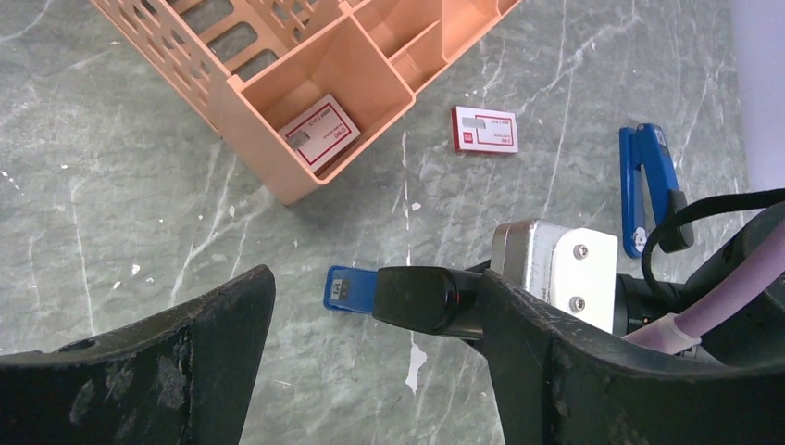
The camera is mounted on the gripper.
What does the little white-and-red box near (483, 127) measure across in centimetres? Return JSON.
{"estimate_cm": 4.0}
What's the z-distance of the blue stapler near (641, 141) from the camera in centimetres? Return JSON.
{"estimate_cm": 44.9}
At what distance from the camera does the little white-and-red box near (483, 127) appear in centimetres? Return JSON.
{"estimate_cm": 36.3}
